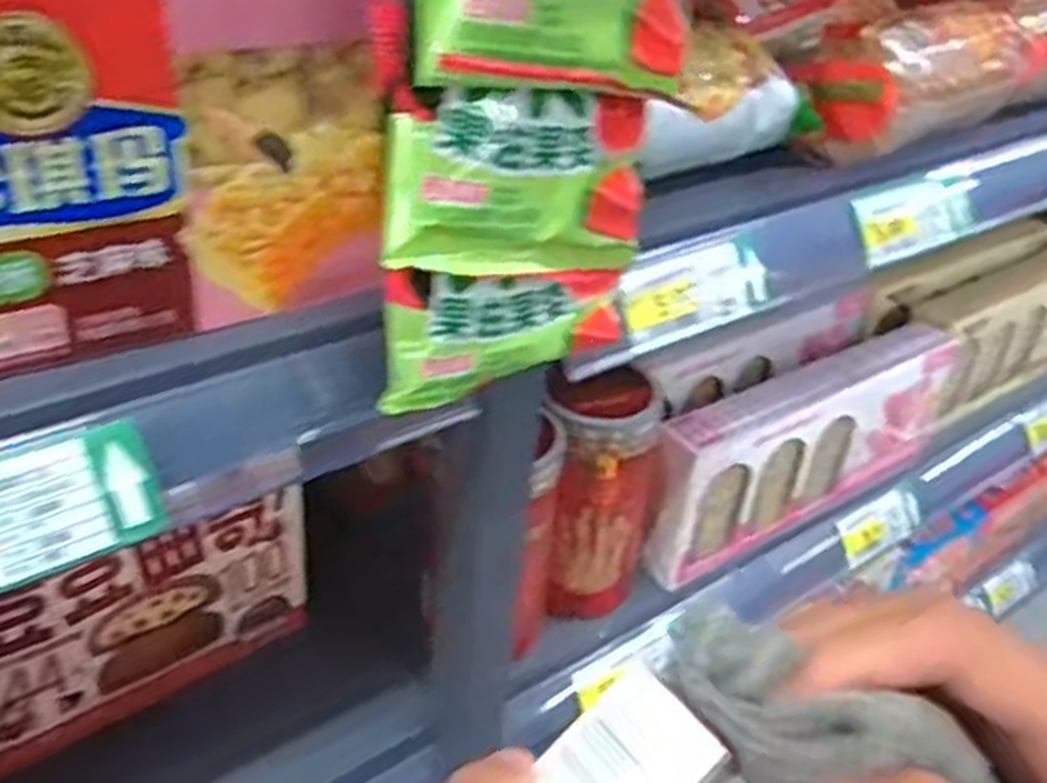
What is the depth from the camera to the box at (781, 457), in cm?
69.3
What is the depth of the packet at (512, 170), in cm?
31.7
